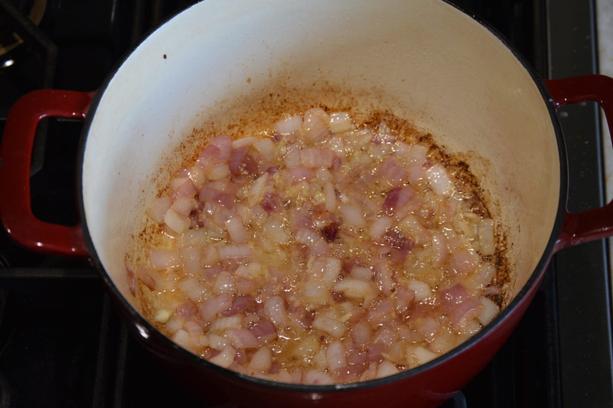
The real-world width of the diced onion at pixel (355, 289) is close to 1.4 centimeters.
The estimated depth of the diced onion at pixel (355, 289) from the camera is 40.6 centimeters.
